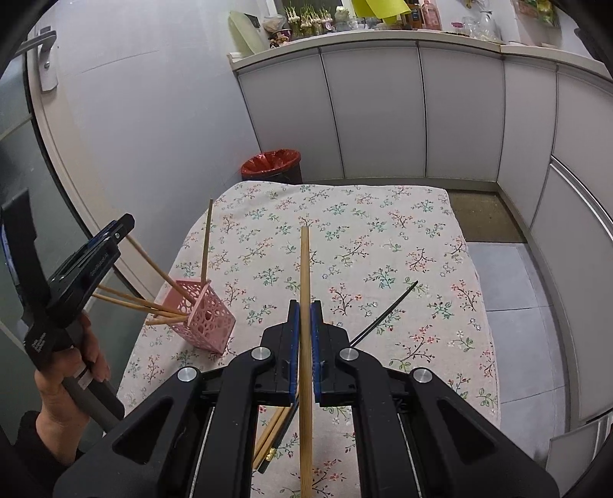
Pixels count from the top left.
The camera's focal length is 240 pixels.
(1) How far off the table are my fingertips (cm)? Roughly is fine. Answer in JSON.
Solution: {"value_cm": 19}
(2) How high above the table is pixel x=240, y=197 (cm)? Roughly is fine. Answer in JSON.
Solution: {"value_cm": 3}
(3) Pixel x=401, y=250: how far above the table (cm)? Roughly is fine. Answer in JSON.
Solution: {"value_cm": 0}
